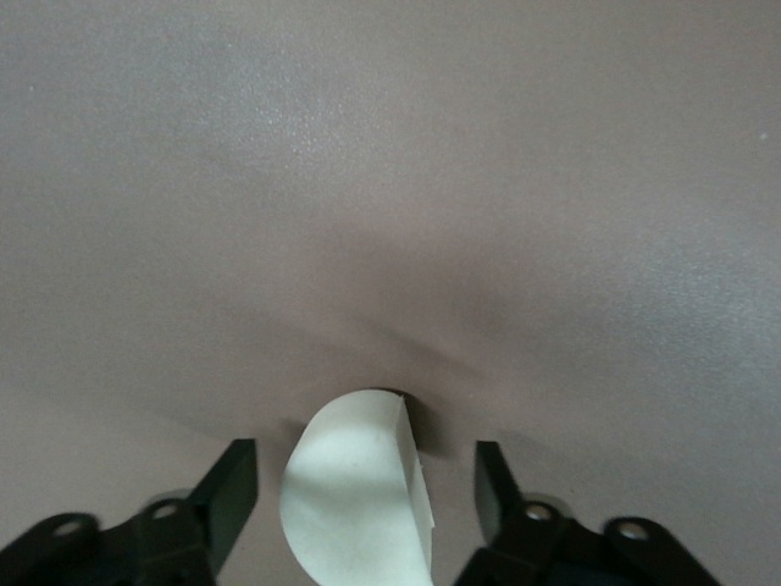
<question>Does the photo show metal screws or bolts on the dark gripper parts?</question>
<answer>Yes, round metal fasteners are visible on the dark gripper parts.</answer>
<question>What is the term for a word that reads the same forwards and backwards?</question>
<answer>A palindrome</answer>
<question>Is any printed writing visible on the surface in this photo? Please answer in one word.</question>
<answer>No</answer>
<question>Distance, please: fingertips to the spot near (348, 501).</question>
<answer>3 cm</answer>
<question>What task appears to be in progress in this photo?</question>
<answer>Grasping a white, rounded object</answer>
